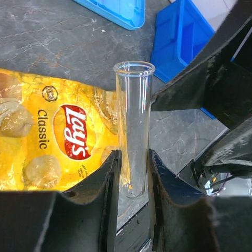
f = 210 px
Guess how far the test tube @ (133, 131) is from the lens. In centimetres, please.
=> 11.8
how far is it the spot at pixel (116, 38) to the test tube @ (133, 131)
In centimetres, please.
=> 35.8
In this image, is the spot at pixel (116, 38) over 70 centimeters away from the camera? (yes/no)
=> no
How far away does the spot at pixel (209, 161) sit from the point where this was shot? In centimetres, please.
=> 12.0
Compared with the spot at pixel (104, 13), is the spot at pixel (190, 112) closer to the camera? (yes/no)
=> no
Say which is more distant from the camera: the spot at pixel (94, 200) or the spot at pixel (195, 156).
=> spot at pixel (195, 156)
